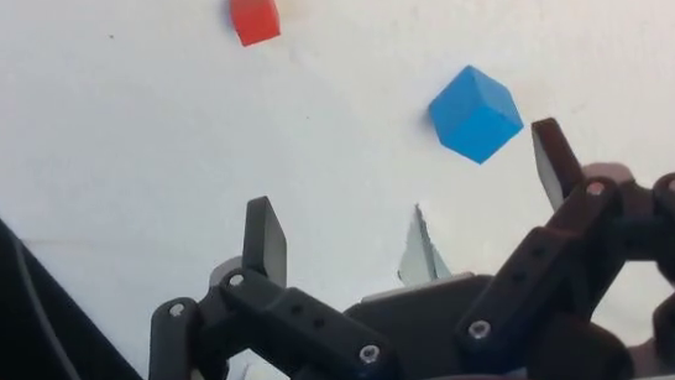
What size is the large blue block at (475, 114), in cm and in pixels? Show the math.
Real size: about 7.2 cm
Opposite edges: (446, 145), (504, 86)
Apparent size = sqrt((504 - 446)^2 + (145 - 86)^2) = 83 px
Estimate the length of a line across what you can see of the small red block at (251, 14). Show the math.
Real size: about 3.1 cm
Opposite edges: (232, 21), (274, 7)
Apparent size = sqrt((274 - 232)^2 + (21 - 7)^2) = 44 px
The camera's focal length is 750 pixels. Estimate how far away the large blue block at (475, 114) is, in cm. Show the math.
Distance from the camera = focal length * real size / apparent size = 750 * 7.2 / 83 = 65.1 cm
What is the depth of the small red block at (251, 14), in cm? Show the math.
Distance from the camera = focal length * real size / apparent size = 750 * 3.1 / 44 = 52.8 cm
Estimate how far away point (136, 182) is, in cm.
68.8
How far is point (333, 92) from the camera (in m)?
0.628
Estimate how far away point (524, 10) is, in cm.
58.6
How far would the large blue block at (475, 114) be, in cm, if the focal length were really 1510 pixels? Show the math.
Distance from the camera = focal length * real size / apparent size = 1510 * 7.2 / 83 = 131.0 cm
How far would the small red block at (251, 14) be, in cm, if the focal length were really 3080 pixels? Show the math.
Distance from the camera = focal length * real size / apparent size = 3080 * 3.1 / 44 = 217.0 cm
